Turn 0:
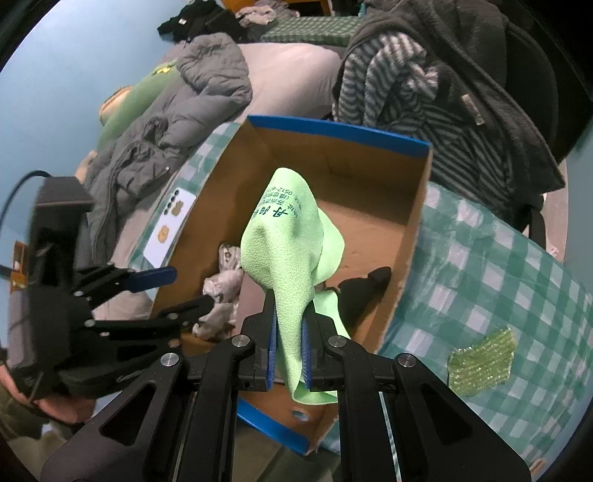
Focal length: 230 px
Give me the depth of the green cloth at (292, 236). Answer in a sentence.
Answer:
The z-distance from the camera to the green cloth at (292, 236) is 4.5 in.
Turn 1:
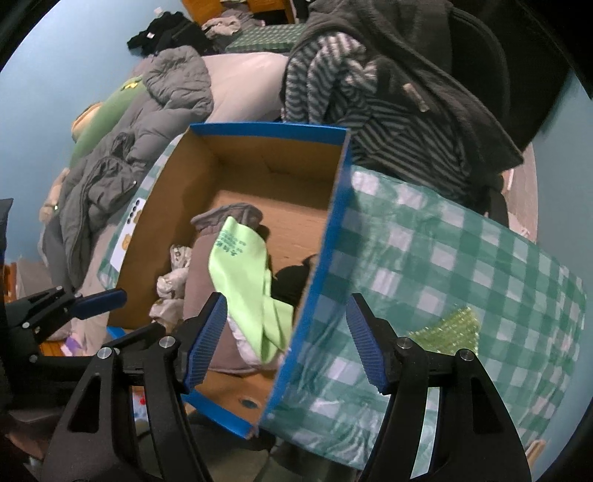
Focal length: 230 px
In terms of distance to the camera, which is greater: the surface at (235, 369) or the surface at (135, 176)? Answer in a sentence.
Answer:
Looking at the surface at (235, 369) and the surface at (135, 176), the one further back is the surface at (135, 176).
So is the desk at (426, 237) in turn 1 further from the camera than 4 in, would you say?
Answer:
yes
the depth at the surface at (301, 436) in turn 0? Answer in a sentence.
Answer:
In camera coordinates, the surface at (301, 436) in turn 0 has a depth of 6.0 in.
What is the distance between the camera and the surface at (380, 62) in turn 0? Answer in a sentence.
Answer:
The surface at (380, 62) in turn 0 appears at a camera distance of 10.9 in.
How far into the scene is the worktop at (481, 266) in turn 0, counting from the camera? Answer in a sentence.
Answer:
From the lens, the worktop at (481, 266) in turn 0 is about 8.5 in away.
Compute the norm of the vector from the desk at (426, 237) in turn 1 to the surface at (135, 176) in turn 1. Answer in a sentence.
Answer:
The desk at (426, 237) in turn 1 and the surface at (135, 176) in turn 1 sit about 39.3 in from each other.
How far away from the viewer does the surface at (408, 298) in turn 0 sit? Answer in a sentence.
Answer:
The distance from the camera to the surface at (408, 298) in turn 0 is 9.6 in.
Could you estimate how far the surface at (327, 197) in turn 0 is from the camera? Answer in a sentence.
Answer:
The surface at (327, 197) in turn 0 has a depth from the camera of 12.4 in.
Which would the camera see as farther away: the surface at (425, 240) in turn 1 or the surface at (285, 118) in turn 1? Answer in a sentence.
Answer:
Measured from the camera, the farther of the surface at (425, 240) in turn 1 and the surface at (285, 118) in turn 1 is the surface at (285, 118) in turn 1.
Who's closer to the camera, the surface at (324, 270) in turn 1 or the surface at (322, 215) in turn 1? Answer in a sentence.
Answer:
Between the surface at (324, 270) in turn 1 and the surface at (322, 215) in turn 1, the one more in the foreground is the surface at (324, 270) in turn 1.
